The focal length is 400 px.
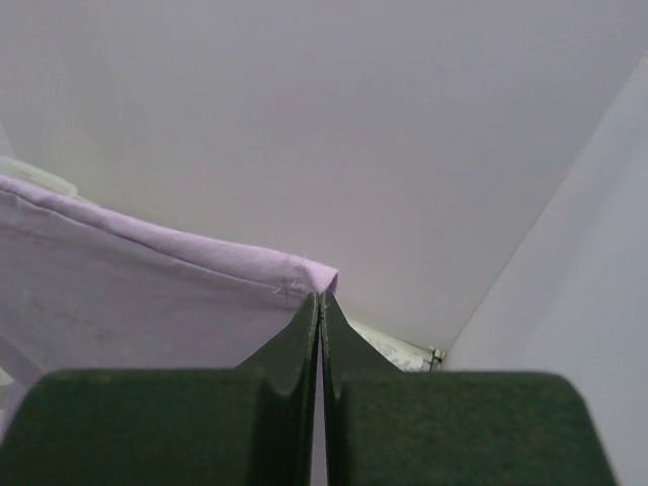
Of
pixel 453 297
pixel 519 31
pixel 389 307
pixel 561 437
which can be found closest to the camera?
pixel 561 437

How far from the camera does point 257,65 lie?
0.647 meters

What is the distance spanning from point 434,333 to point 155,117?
729 millimetres

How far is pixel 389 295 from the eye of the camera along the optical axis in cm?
83.3

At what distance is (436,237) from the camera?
0.707 metres

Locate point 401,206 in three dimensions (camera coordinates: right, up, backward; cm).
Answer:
(13.5, 7.2, -69.7)

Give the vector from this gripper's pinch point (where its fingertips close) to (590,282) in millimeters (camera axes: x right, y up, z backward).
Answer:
(254, -15, -223)

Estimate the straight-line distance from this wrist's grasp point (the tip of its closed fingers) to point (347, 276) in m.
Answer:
0.703

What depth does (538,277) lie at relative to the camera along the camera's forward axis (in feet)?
1.674

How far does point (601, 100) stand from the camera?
1.626 ft

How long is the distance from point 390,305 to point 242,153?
43.4cm

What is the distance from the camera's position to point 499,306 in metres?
0.619

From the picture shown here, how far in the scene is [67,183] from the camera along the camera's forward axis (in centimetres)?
89.3

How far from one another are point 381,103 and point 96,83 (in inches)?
23.35

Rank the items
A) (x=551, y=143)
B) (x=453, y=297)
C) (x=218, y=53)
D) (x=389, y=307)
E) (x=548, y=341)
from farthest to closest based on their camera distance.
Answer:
(x=389, y=307) > (x=453, y=297) > (x=218, y=53) > (x=551, y=143) > (x=548, y=341)

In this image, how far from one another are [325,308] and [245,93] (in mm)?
645

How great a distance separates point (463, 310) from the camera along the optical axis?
0.782 m

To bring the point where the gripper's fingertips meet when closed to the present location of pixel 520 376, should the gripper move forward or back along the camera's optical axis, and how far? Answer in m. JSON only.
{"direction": "back", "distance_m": 0.116}

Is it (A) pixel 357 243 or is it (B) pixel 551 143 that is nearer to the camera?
(B) pixel 551 143

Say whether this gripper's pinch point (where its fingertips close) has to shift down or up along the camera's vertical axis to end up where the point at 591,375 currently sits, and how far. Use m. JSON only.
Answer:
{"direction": "down", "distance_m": 0.082}

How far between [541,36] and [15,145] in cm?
120.2

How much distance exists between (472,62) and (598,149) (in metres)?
0.193

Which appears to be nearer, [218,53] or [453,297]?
[218,53]

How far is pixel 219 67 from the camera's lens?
2.217ft

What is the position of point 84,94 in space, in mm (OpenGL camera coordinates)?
(-507, 323, -831)

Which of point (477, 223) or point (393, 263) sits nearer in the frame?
point (477, 223)

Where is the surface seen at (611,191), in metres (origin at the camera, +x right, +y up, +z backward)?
(0.296, 0.057, -0.406)
